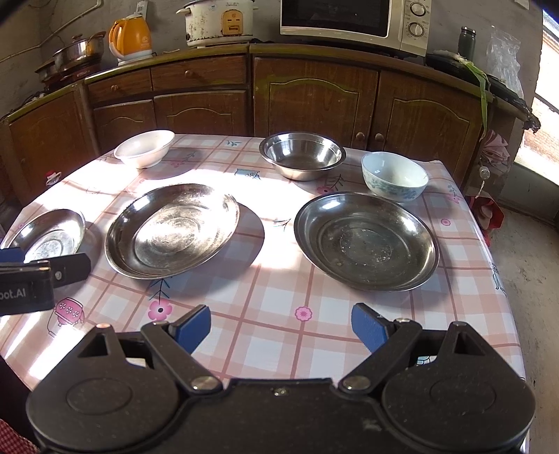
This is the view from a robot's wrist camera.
Q1. Between the surface at (66,333) and the surface at (145,75), what's the distance?
A1. Around 90.2 cm.

Q2. Could you estimate how far the surface at (127,67) is from the camera?
A2. Around 68.7 cm.

Q3. how much farther is the surface at (145,75) compared to the surface at (336,308)
A3. Around 41.7 cm.

